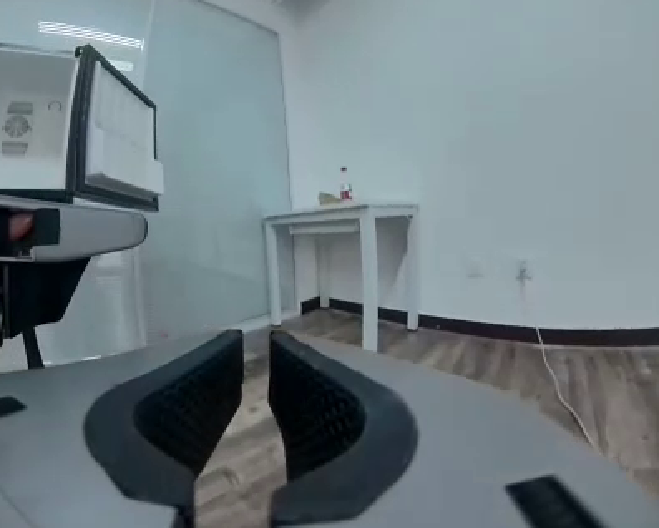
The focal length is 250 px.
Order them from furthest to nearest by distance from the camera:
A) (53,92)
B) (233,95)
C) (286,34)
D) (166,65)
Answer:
(286,34) → (233,95) → (166,65) → (53,92)

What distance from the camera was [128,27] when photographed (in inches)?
28.61

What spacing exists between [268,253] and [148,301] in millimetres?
808

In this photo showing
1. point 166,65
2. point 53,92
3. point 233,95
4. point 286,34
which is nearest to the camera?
point 53,92

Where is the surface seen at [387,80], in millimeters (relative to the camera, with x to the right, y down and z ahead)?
(451, -1164, 1420)

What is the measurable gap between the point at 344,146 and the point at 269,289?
114.6 centimetres

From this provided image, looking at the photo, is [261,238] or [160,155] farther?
[261,238]

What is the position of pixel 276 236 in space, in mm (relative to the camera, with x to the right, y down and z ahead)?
(-349, -179, 1654)

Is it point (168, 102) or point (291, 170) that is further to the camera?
point (291, 170)

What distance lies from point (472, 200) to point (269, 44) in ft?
6.22

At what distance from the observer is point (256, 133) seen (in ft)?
5.00

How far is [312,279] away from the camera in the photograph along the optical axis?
2.03 m

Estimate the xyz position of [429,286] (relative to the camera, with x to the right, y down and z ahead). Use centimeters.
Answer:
(59.9, 14.4, 157.0)

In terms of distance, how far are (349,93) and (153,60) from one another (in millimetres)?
1364

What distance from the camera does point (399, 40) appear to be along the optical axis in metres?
1.29

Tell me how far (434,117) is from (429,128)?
7.4 cm

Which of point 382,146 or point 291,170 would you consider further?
point 291,170

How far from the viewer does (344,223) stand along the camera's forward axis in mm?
1253

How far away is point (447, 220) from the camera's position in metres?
1.43

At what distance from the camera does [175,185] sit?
1141 mm

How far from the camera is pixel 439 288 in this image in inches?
60.44

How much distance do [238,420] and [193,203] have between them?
1.10 meters

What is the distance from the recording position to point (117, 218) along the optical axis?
11.8 cm
